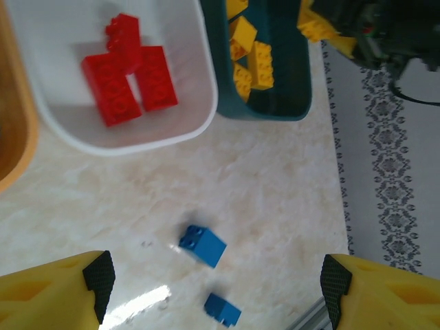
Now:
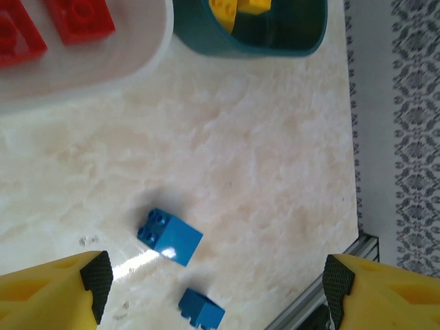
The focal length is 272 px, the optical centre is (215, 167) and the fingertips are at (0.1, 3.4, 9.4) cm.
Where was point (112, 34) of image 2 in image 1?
[176, 106]
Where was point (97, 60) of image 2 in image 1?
[164, 121]
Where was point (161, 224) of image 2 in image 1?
[198, 234]
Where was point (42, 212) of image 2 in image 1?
[121, 220]
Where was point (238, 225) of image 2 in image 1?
[250, 245]
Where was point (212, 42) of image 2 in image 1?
[236, 111]
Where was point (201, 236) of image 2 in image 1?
[225, 246]
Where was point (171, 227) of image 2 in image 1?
[205, 237]
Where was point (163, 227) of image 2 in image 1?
[199, 236]
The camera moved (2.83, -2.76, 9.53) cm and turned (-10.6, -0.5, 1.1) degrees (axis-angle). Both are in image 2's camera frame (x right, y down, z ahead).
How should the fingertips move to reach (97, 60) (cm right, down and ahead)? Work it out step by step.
Same point in image 1: (164, 121)
Lens distortion: small
Without the rotation = (164, 121) rotated by (10.6, 0.5, -1.1) degrees = (163, 68)
Shift in x = 163 - 97 = 66 px
Pixels from centre = 163 - 215 = -52 px
Depth = (focal length * move right - pixels from centre * move ahead) / shift = (272 * 2.83 - (-52) * 9.53) / 66 = (769.76 - (-495.56)) / 66 = 1265.32 / 66 = 19.2 cm
Right of the camera ≈ -8.4 cm
Down from the camera ≈ -7.7 cm
Offset = (right, down, depth) - fingertips = (-8.4, -7.7, 19.2) - (0.1, 3.4, 9.4) = (-8.5, -11.1, 9.8) cm
Between the fingers? no
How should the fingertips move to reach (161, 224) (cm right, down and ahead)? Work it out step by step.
Same point in image 1: (198, 234)
Lens distortion: small
Without the rotation = (198, 234) rotated by (10.6, 0.5, -1.1) degrees = (202, 183)
Shift in x = 202 - 161 = 41 px
Pixels from centre = 202 - 215 = -13 px
Depth = (focal length * move right - pixels from centre * move ahead) / shift = (272 * 2.83 - (-13) * 9.53) / 41 = (769.76 - (-123.89)) / 41 = 893.65 / 41 = 21.8 cm
Right of the camera = (x - centre x) * depth / focal length = (161 - 215) * 21.8 / 272 = -4.3 cm
Down from the camera = (y - centre y) * depth / focal length = (224 - 167) * 21.8 / 272 = 4.6 cm
Offset = (right, down, depth) - fingertips = (-4.3, 4.6, 21.8) - (0.1, 3.4, 9.4) = (-4.4, 1.2, 12.4) cm
Between the fingers? no
